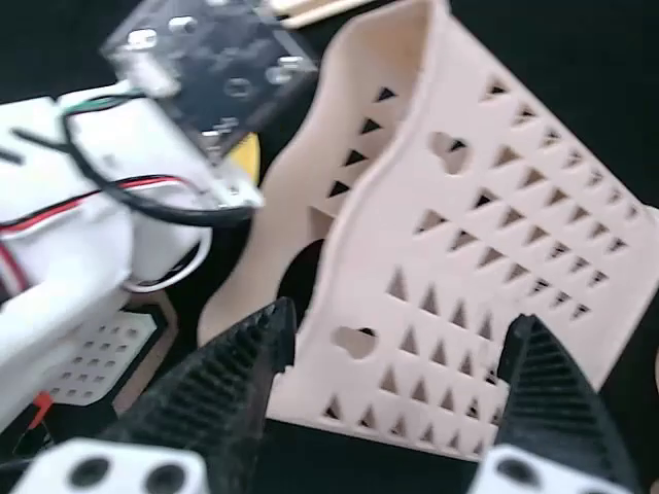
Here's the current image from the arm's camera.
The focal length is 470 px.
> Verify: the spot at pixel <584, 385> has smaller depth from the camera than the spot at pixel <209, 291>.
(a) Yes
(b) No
(a) Yes
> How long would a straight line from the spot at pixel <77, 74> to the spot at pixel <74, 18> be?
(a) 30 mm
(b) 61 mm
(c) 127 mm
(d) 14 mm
(a) 30 mm
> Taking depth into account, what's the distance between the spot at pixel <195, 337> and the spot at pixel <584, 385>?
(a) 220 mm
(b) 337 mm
(a) 220 mm
